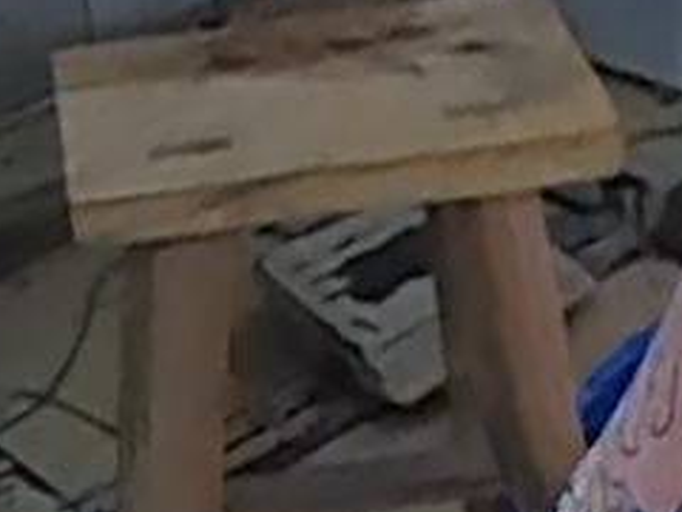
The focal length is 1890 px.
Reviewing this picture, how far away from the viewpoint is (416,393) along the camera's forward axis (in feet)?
5.717

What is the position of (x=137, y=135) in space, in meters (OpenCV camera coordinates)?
(-0.118, -0.071, 1.103)

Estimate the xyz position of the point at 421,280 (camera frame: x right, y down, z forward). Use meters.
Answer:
(0.074, 0.023, 1.800)

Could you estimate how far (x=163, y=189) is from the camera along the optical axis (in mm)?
1077

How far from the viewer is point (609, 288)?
6.227 feet

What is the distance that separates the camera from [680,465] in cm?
33.1

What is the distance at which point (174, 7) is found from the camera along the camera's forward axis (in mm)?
1981

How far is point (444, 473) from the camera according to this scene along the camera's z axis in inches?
51.84

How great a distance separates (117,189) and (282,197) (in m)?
0.096

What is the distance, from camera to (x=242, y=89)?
1.148 meters

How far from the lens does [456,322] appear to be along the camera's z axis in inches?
55.91

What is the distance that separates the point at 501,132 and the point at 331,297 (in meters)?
0.749

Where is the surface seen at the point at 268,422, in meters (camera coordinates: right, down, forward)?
(-0.066, 0.151, 1.725)

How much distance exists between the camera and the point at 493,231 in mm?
1153
